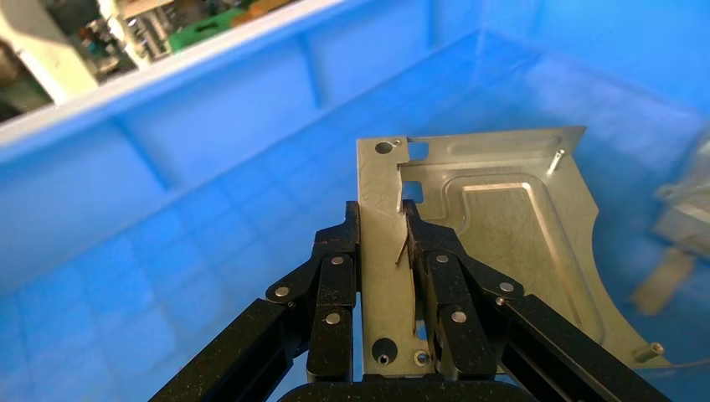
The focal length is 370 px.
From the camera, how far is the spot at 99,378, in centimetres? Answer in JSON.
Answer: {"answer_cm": 21}
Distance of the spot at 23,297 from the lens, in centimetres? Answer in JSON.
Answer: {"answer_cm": 26}
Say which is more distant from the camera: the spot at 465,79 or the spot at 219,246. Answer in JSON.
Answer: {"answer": "spot at 465,79"}
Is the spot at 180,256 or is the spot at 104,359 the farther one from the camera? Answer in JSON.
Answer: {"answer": "spot at 180,256"}
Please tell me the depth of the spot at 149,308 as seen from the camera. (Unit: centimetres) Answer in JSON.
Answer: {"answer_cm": 24}
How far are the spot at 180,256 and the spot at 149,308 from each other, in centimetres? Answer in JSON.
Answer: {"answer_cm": 4}
